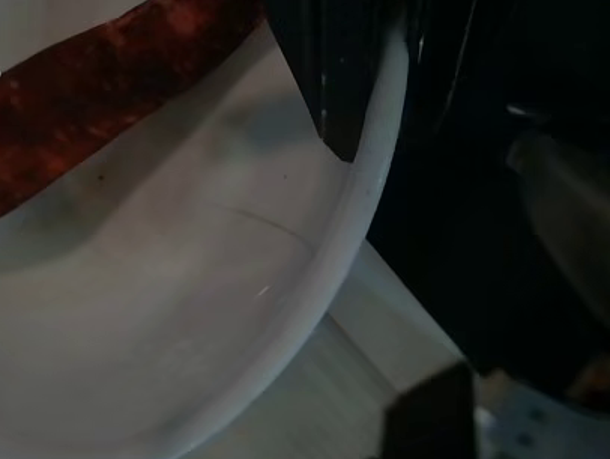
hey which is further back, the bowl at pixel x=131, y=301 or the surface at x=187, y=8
the bowl at pixel x=131, y=301
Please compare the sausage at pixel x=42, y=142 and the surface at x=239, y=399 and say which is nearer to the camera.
the surface at x=239, y=399
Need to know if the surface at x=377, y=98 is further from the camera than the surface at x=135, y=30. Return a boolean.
false
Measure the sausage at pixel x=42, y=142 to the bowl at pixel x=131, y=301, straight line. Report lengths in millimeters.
about 41 mm
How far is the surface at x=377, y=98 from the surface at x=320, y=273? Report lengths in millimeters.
about 24 mm
